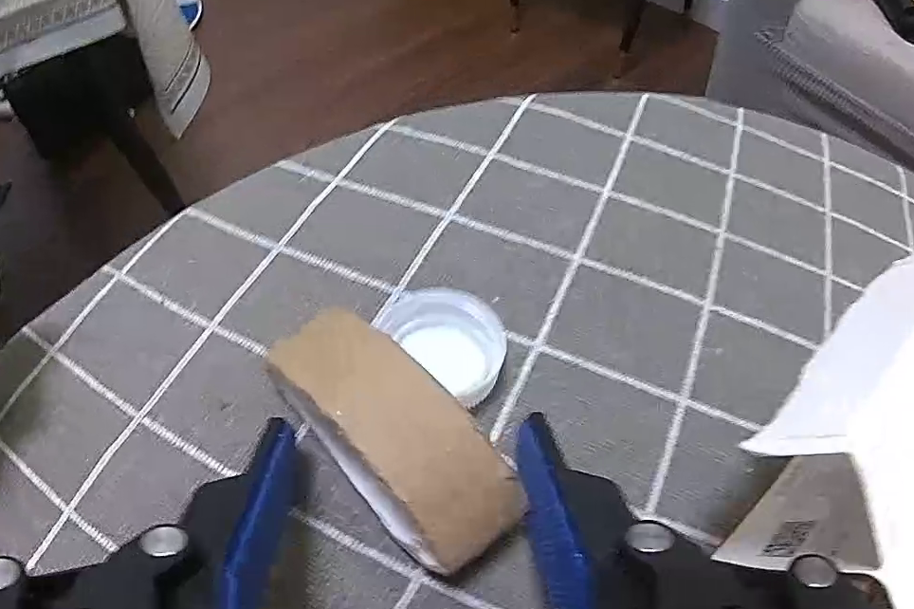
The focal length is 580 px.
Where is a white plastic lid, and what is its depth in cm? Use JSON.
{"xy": [450, 344], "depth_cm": 14.3}
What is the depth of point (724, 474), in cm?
11.9
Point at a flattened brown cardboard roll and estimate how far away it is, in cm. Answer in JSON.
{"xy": [403, 449], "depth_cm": 9.6}
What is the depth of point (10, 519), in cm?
11.8
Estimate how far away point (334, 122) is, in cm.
109.9
